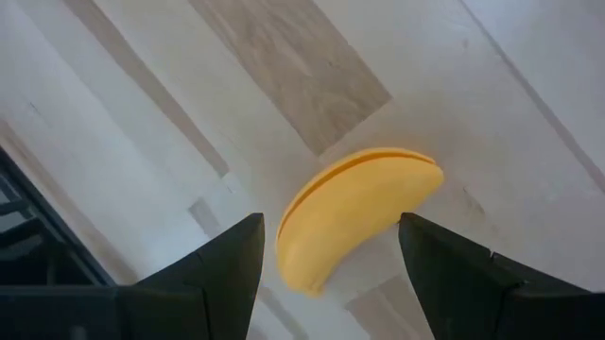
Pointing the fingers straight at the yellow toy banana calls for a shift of 0.9 cm to the right and 0.1 cm up.
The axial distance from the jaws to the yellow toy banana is 1.5 cm.
